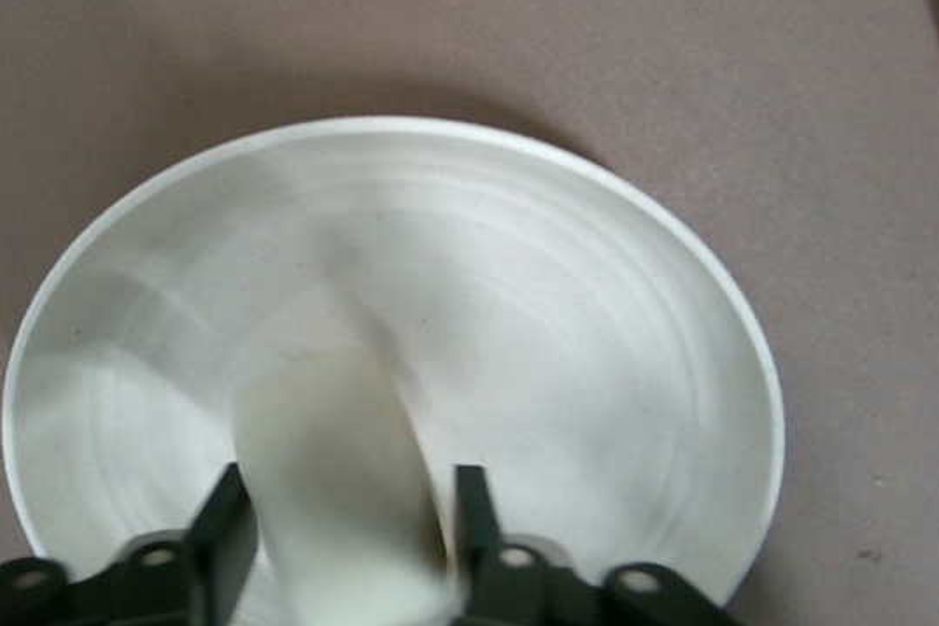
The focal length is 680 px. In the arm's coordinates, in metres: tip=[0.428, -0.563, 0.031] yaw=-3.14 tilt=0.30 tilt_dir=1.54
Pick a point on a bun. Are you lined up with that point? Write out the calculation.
Bun: pixel (337, 498)
Where the gripper would land: (353, 527)
Error right in the image ≈ -0.001 m
Error up in the image ≈ 0.021 m
Image right, in the arm's axes = (cos(yaw), sin(yaw)) = (cos(-3.14), sin(-3.14)) = (-1.000, -0.002)
Image up, in the arm's axes = (-sin(yaw), cos(yaw)) = (0.002, -1.000)
Move = error right × image right + error up × image up = -0.001 × (-1.000, -0.002) + 0.021 × (0.002, -1.000) = (0.001, -0.021) m
Goal = tip + move = (0.428, -0.563) + (0.001, -0.021) = (0.429, -0.584) m
Length of the move = √(0.001² + (-0.021)²) = 0.021 m
Lined up (within 0.02 m)? 0.021 ≥ 0.02, so no
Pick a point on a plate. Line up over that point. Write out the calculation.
Plate: pixel (531, 279)
Where the gripper would land: (353, 527)
Error right in the image ≈ 0.044 m
Error up in the image ≈ 0.054 m
Image right, in the arm's axes = (cos(yaw), sin(yaw)) = (cos(-3.14), sin(-3.14)) = (-1.000, -0.002)
Image up, in the arm's axes = (-sin(yaw), cos(yaw)) = (0.002, -1.000)
Move = error right × image right + error up × image up = 0.044 × (-1.000, -0.002) + 0.054 × (0.002, -1.000) = (-0.044, -0.054) m
Goal = tip + move = (0.428, -0.563) + (-0.044, -0.054) = (0.384, -0.617) m
Length of the move = √((-0.044)² + (-0.054)²) = 0.070 m
Lined up already (within 0.02 m)? 0.070 ≥ 0.02, so no
